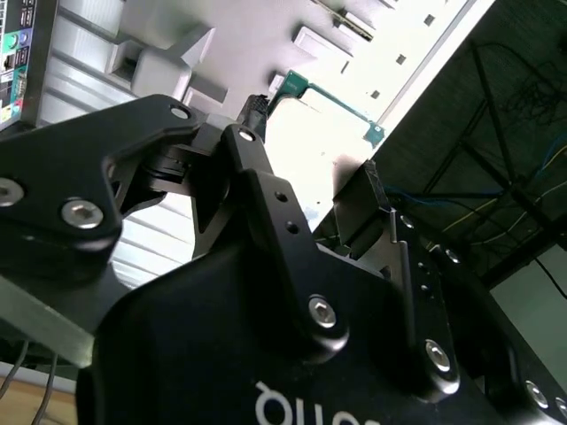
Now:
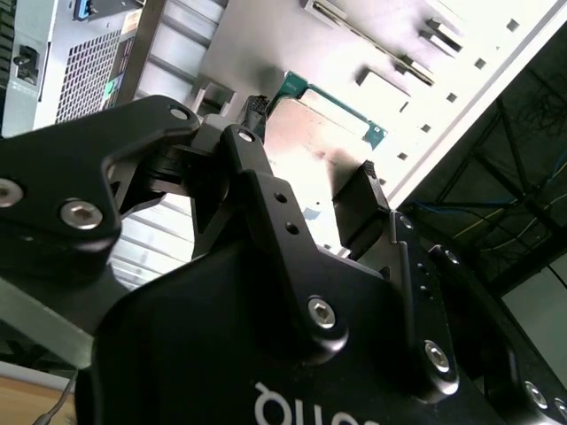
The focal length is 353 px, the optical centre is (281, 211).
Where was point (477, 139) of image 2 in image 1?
[464, 128]
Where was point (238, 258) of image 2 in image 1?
on the gripper
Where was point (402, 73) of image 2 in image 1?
[339, 26]
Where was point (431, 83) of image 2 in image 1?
[372, 37]
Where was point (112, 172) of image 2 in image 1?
on the gripper
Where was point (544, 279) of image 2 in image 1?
[533, 273]
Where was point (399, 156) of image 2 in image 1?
hidden
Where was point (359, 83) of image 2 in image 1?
[294, 40]
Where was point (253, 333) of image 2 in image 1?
on the gripper
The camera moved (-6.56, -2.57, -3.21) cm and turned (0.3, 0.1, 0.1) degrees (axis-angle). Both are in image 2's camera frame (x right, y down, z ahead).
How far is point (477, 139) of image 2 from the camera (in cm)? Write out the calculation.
In image 1: (464, 128)
Lens distortion: small
Corrected for the turn = (464, 128) rotated by (-0.3, -0.1, -0.1) degrees = (463, 130)
Shift in x = 463 − 477 = -14 px
Pixels from centre = 463 − 281 = 182 px
Depth = (focal length × move right − pixels from centre × move ahead) / shift = (353 × (-6.56) − 182 × (-3.21)) / (-14) = (-2315.68 − (-584.22)) / (-14) = -1731.46 / (-14) = 123.7 cm
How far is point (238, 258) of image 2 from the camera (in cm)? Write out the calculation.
In image 1: it moves with the camera, so can't triangulate
Depth by eye ≈ 8.0 cm
